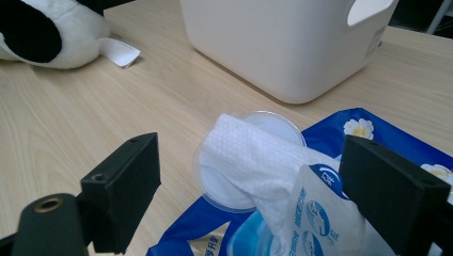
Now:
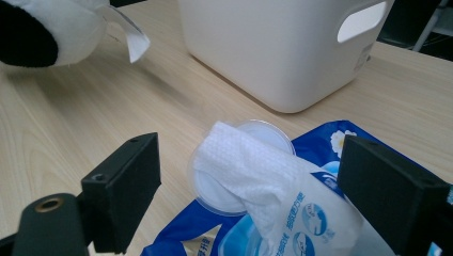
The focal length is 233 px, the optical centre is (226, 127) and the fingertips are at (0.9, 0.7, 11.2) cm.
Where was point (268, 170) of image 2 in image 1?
[277, 163]
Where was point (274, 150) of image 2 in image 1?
[283, 142]
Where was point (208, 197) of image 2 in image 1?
[215, 194]
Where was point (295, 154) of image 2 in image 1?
[306, 145]
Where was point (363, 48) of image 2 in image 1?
[375, 31]
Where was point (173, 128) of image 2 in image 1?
[177, 123]
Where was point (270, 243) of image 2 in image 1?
[282, 241]
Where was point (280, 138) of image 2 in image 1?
[289, 129]
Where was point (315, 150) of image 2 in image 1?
[327, 141]
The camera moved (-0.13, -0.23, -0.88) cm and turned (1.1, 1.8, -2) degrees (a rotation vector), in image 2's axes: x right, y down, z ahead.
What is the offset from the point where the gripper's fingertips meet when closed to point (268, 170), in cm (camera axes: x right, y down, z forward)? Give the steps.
In image 1: (277, 163)
Lens distortion: small
With the camera's turn undone = (277, 163) rotated by (-1.1, -1.8, 2) degrees = (268, 169)
Parallax in y = 169 - 170 = -1 px, too small to triangulate
Estimated depth ≈ 14.5 cm
Right of the camera = (x - centre x) × depth / focal length = (268 - 226) × 14.5 / 233 = 2.6 cm
Down from the camera = (y - centre y) × depth / focal length = (170 - 127) × 14.5 / 233 = 2.7 cm
Offset = (right, down, depth) - fingertips = (2.6, 2.7, 14.5) - (0.9, 0.7, 11.2) = (1.7, 2.0, 3.3) cm
Would the fingertips close on that exact spot? no
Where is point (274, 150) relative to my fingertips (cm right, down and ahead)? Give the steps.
In image 1: (283, 142)
Lens distortion: small
With the camera's turn undone = (283, 142) rotated by (-1.1, -1.8, 2) degrees = (275, 148)
Parallax in y = 148 - 150 = -2 px, too small to triangulate
Estimated depth ≈ 15.5 cm
Right of the camera = (x - centre x) × depth / focal length = (274 - 226) × 15.5 / 233 = 3.2 cm
Down from the camera = (y - centre y) × depth / focal length = (150 - 127) × 15.5 / 233 = 1.5 cm
Offset = (right, down, depth) - fingertips = (3.2, 1.5, 15.5) - (0.9, 0.7, 11.2) = (2.3, 0.8, 4.3) cm
Would the fingertips close on that exact spot? no
